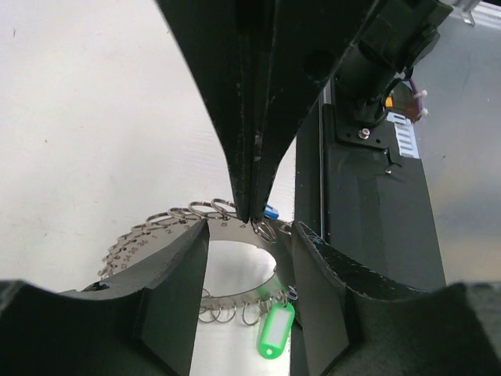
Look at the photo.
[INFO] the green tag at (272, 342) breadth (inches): 0.8
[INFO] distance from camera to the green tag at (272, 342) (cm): 25.1
